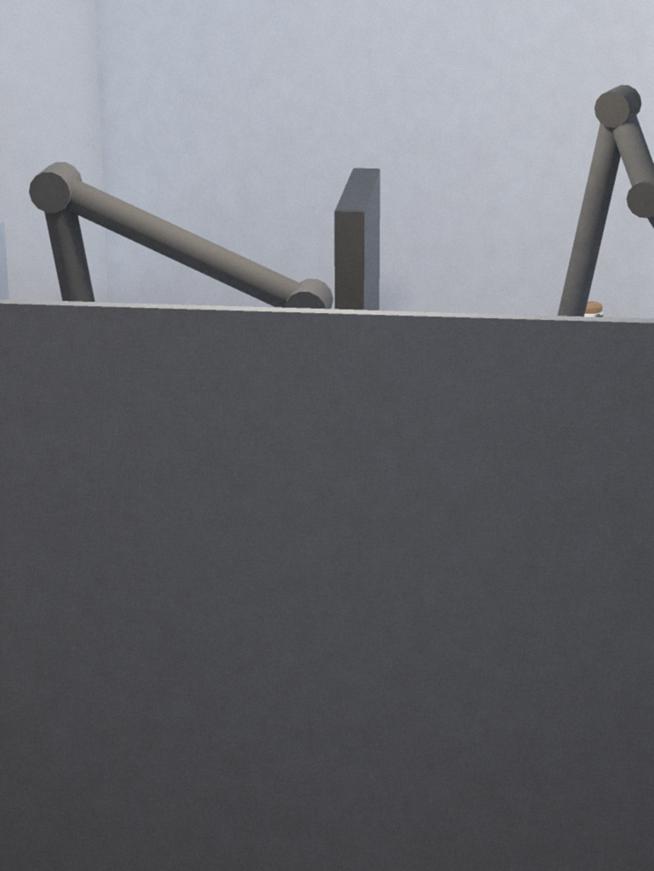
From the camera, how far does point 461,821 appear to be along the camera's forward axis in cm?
299.6

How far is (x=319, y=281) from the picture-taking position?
3252 millimetres

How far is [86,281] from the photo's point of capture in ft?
10.861

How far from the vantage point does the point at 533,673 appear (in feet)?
9.478

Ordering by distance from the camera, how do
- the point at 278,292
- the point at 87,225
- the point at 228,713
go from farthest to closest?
the point at 87,225 → the point at 278,292 → the point at 228,713

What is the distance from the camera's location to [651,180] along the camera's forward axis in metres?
3.226

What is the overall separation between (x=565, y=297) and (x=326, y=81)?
3133 mm

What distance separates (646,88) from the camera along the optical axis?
18.061 feet

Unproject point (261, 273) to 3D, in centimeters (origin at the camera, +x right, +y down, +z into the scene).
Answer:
(-11.2, -27.5, 321.9)

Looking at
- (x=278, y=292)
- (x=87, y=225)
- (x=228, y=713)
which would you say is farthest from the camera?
(x=87, y=225)

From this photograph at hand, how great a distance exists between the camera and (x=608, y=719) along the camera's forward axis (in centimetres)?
290.3

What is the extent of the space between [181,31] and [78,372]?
421.9cm

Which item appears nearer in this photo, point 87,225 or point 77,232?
point 77,232

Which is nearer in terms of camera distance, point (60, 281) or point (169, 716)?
point (169, 716)

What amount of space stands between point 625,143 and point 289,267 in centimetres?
354.6

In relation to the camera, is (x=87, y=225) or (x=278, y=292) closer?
(x=278, y=292)

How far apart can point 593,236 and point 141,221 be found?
79.3 cm

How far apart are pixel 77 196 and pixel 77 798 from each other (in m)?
1.009

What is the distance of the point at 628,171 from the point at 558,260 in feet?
8.705

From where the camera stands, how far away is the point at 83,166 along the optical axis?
722.2 cm

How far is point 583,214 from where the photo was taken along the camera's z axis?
3343mm

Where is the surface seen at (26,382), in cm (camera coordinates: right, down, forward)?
(-44.4, -7.9, 281.0)

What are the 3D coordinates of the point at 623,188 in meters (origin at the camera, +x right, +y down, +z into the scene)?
(0.882, -0.736, 5.653)
